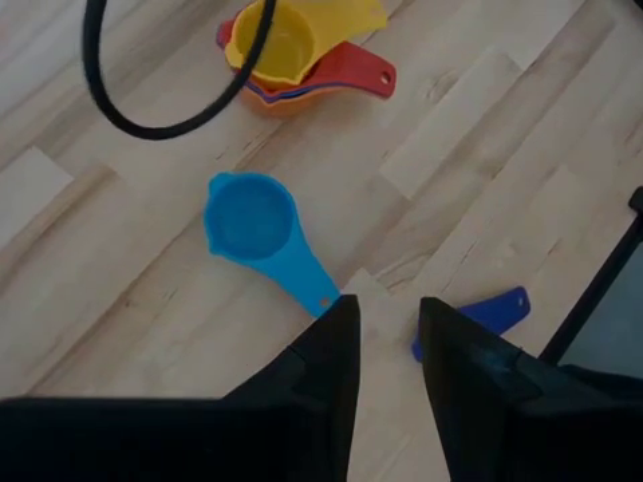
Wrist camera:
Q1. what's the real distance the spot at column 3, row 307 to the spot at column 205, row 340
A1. 0.159 m

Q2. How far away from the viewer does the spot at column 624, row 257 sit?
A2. 0.435 m

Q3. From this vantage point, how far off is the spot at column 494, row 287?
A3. 0.415 m

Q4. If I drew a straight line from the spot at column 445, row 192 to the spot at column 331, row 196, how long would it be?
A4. 0.112 m

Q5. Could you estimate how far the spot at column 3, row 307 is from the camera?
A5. 0.364 m

